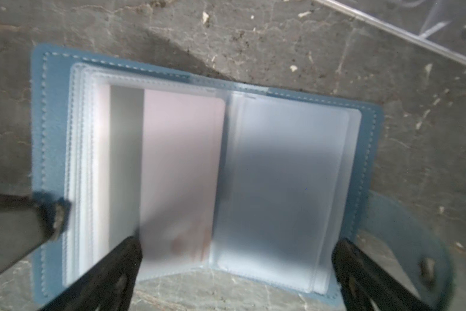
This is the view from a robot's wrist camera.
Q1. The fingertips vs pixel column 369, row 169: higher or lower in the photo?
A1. Lower

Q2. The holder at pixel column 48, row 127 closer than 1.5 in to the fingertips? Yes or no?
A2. No

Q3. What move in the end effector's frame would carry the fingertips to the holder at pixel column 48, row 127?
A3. Left 2.9 in, then up 2.1 in, then forward 0.4 in

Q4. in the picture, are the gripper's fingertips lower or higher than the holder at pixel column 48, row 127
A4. Lower

